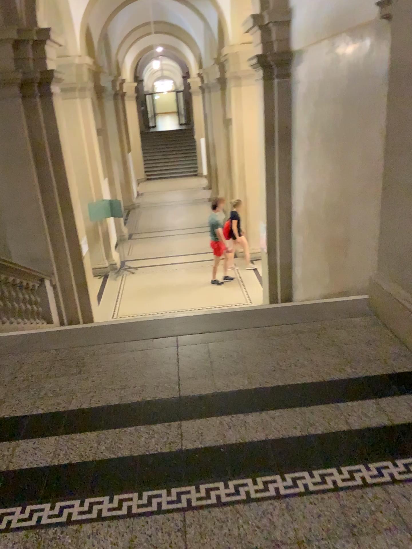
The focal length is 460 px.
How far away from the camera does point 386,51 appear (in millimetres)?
3643

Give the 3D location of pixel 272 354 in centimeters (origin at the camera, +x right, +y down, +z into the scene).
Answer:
(42, 53, 285)

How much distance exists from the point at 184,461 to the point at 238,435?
0.94ft

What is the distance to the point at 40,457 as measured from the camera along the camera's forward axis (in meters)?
2.14

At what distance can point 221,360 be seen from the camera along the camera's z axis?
2.83 m

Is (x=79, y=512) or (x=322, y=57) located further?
(x=322, y=57)

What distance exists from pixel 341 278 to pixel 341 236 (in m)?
0.46

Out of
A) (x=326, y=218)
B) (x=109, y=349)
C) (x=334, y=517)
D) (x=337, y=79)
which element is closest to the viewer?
(x=334, y=517)

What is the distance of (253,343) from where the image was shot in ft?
9.81

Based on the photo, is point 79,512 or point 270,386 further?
point 270,386

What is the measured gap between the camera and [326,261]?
4926mm

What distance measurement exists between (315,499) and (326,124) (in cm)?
363

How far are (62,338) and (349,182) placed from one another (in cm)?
296

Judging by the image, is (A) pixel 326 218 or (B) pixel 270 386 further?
(A) pixel 326 218

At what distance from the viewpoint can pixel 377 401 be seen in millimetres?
2332

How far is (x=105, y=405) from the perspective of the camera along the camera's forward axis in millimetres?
2467

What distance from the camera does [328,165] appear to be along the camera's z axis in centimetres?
455

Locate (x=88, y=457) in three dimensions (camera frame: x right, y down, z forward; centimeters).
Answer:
(-54, 88, 212)

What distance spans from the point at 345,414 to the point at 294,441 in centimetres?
33

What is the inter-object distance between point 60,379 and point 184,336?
33.5 inches

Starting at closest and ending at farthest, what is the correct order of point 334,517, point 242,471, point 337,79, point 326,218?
point 334,517
point 242,471
point 337,79
point 326,218

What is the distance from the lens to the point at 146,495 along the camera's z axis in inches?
73.8

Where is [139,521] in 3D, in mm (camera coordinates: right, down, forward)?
(-253, 977, 1766)
